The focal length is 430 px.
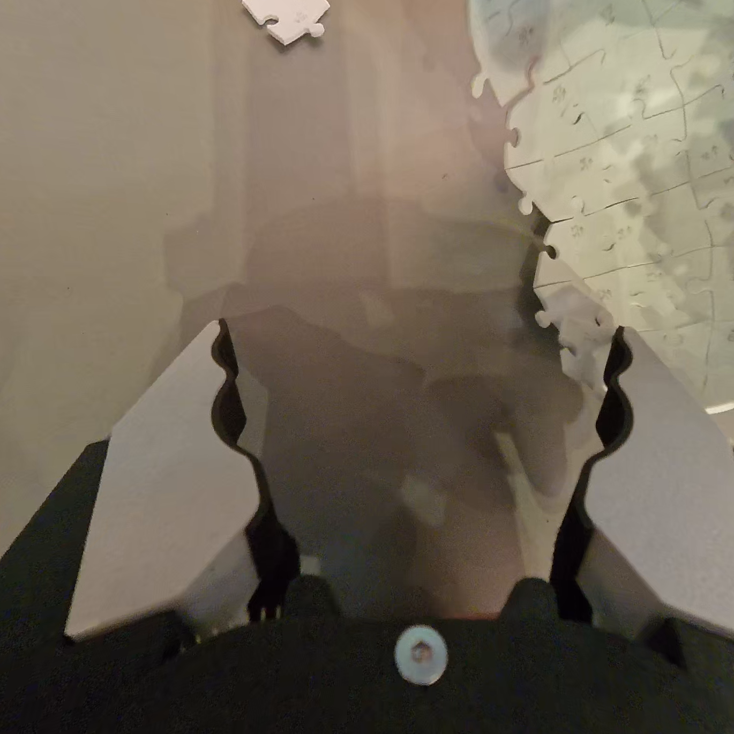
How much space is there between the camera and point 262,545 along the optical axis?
0.244ft

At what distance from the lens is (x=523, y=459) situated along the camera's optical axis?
0.14 m

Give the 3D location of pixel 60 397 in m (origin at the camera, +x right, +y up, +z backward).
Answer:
(-0.095, -0.010, -0.152)

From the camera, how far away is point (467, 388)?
145mm

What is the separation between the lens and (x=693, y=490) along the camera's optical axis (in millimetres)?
68

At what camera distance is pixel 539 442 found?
0.14 m

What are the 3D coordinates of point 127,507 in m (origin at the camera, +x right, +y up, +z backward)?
(-0.038, -0.023, -0.076)

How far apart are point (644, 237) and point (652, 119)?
36 mm

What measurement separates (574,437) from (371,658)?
4.48 inches

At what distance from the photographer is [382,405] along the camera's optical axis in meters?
0.15

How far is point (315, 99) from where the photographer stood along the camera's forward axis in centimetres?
16.7

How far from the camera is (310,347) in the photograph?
151mm

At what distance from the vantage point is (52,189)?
166 mm

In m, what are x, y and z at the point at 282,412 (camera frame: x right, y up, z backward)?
(-0.026, -0.015, -0.147)
